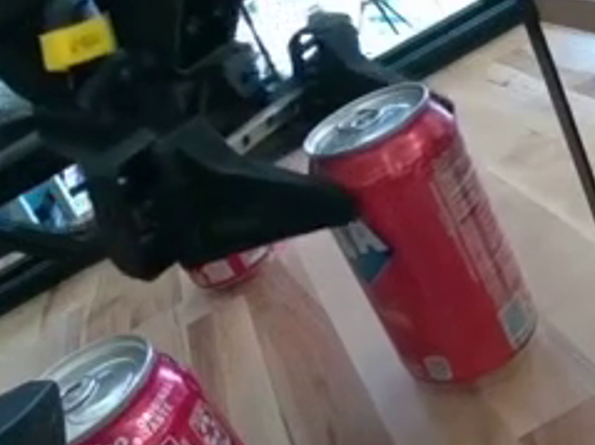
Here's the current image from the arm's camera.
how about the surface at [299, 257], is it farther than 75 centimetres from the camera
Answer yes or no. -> no
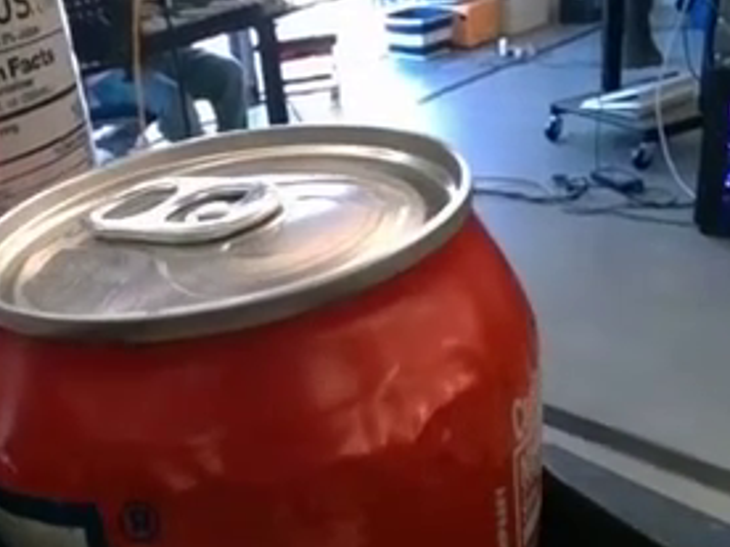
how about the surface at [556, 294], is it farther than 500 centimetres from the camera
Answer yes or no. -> no
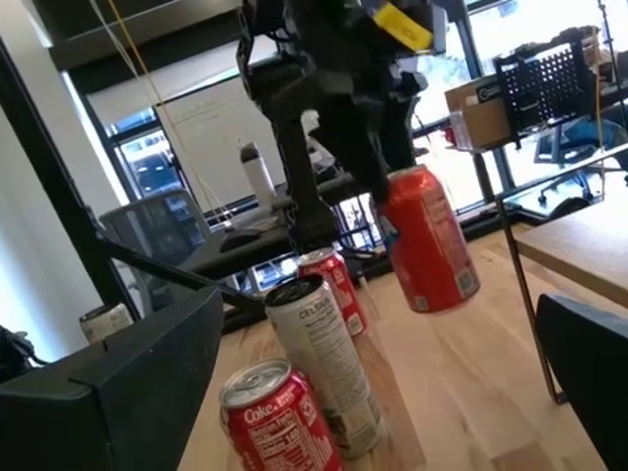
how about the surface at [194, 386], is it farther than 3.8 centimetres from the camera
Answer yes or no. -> yes
